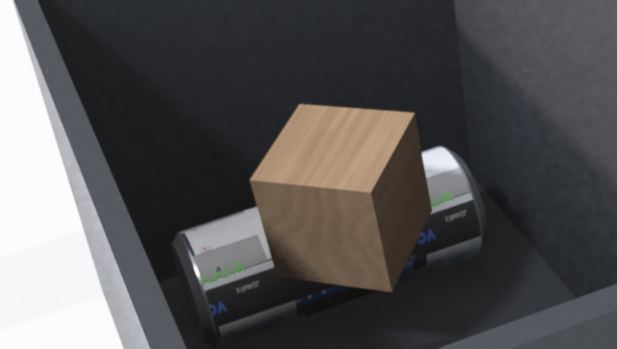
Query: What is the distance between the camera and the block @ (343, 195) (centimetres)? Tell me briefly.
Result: About 52.0 cm.
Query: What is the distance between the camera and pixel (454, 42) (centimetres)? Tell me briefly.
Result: About 64.4 cm.
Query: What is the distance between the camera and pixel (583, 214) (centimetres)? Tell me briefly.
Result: About 56.3 cm.
